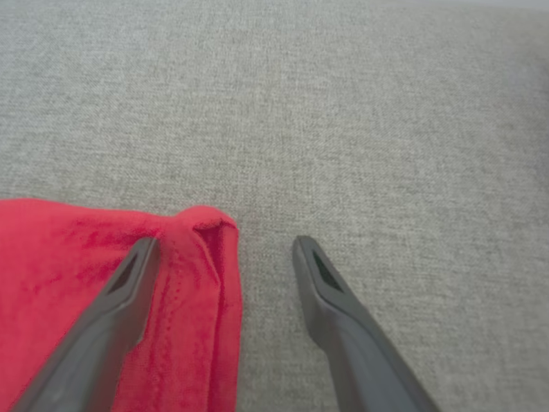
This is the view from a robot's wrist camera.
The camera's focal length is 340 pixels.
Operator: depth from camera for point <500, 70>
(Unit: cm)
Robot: 18.6
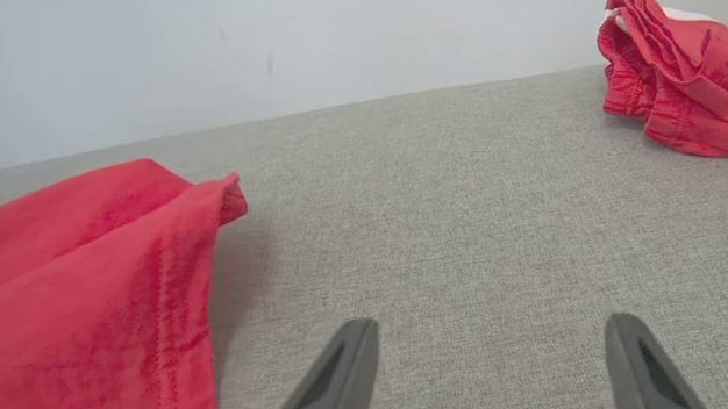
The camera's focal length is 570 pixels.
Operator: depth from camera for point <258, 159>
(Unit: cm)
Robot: 38.1
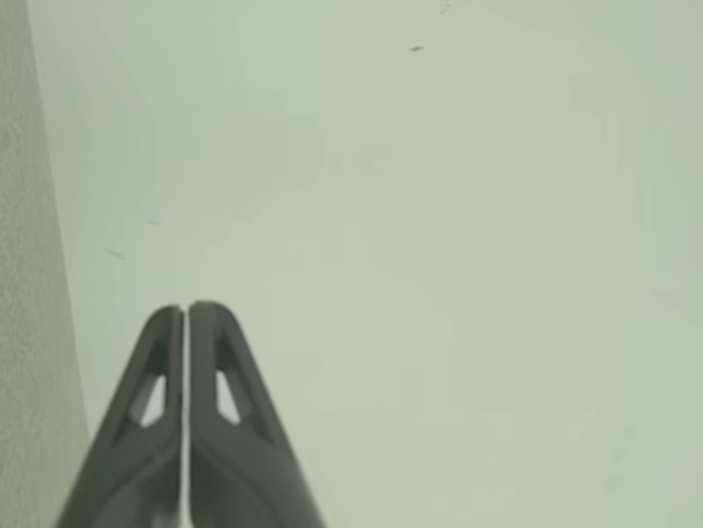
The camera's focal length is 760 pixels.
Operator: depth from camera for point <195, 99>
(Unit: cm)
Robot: 49.4
